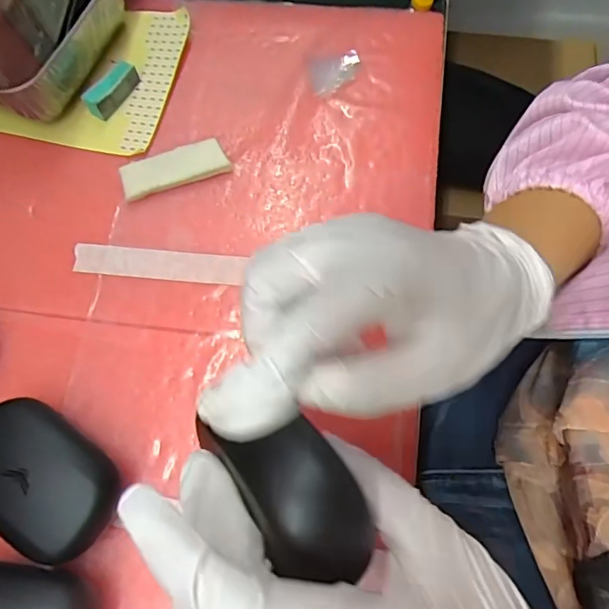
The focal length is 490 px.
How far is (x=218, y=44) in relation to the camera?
1.188 ft

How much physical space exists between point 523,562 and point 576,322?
150mm

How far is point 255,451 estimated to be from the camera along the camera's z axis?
16.1 cm

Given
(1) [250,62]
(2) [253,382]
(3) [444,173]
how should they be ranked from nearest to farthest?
(2) [253,382], (1) [250,62], (3) [444,173]

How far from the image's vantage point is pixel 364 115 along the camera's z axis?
342 millimetres

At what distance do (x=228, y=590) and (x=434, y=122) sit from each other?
12.58 inches

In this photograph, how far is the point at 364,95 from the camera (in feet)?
1.15

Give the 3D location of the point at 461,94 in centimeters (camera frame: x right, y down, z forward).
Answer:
(15.7, -21.0, 49.3)

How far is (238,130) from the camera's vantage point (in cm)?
33.9

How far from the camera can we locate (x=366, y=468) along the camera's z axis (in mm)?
180

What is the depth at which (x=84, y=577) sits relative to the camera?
0.25m

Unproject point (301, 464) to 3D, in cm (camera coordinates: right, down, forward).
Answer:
(-0.1, 5.2, 16.1)

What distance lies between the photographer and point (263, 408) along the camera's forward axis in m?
0.16

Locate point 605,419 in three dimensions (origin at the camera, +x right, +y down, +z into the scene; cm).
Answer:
(11.6, 4.4, 19.0)

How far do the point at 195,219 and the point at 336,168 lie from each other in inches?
3.90

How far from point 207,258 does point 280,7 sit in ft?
0.67

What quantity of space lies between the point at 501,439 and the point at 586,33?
845 mm

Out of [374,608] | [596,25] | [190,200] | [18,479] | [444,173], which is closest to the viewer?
[374,608]

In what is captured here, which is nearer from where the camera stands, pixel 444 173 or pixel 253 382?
pixel 253 382

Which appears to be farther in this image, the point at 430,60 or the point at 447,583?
the point at 430,60

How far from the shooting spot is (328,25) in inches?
14.28

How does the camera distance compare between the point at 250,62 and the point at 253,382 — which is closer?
the point at 253,382

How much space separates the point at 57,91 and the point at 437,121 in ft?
0.84
